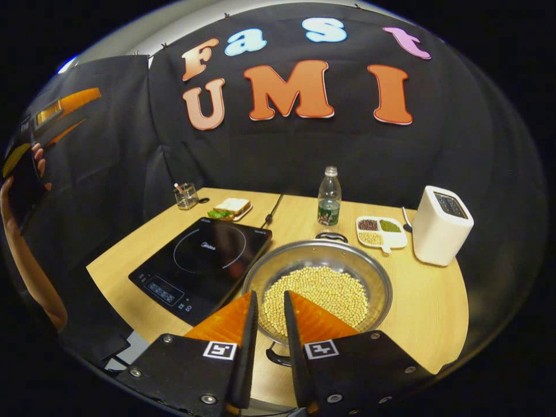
Quick one: depth of the black cooktop located at <200, 263>? (in centimeters)
Around 37.5 centimeters.
I need to know: is the spot at <289, 268> over 16 centimeters from the camera?
Yep.
In this picture, how far from the camera is the silver pot located at <322, 260>? (in centimeters)
Around 39.2 centimeters.
Who's closer to the camera, the dish located at <381, 231> or the spot at <211, 278>?
The spot at <211, 278>.
How far is the spot at <239, 278> from where the picture was taken? (in centimeters)
Around 34.2 centimeters.
What is the depth value of the spot at <204, 202>? (in centimeters)
Around 83.1 centimeters.
What's the distance to the spot at <291, 161> from the camera position? (in centimeters)
Around 74.5 centimeters.
